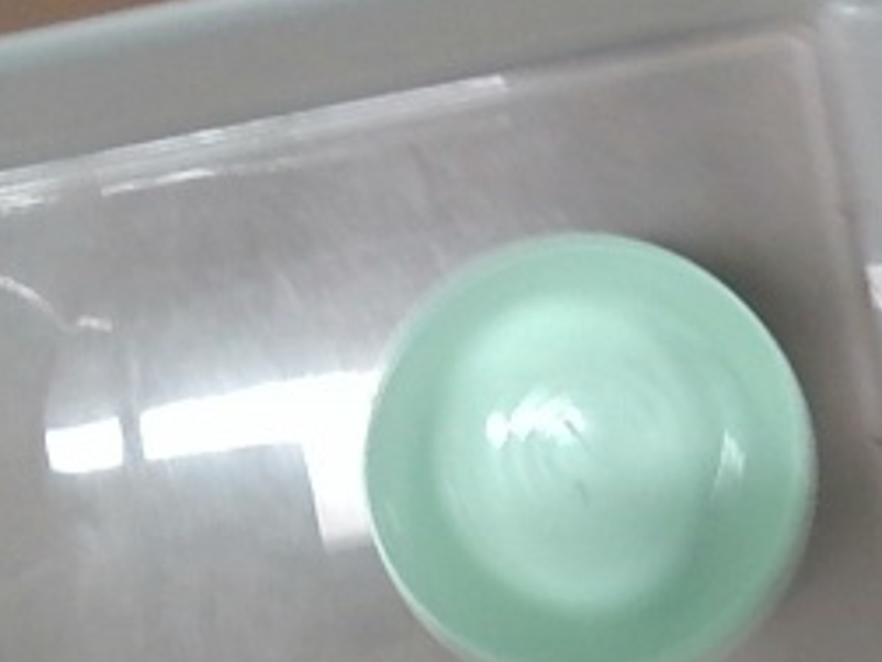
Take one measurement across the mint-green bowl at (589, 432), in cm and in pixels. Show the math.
Actual size ≈ 12.7 cm
Opposite edges: (365, 464), (813, 464)
Size in pixels = 813 - 365 = 448 px
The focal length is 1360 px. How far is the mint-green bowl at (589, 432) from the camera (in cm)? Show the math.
Depth = focal length * actual size / size in pixels = 1360 * 12.7 / 448 = 38.6 cm
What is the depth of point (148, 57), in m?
0.331
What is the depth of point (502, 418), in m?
0.406
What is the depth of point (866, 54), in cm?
37.3
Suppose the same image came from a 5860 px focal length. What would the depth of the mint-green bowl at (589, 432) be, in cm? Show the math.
Depth = focal length * actual size / size in pixels = 5860 * 12.7 / 448 = 166.1 cm
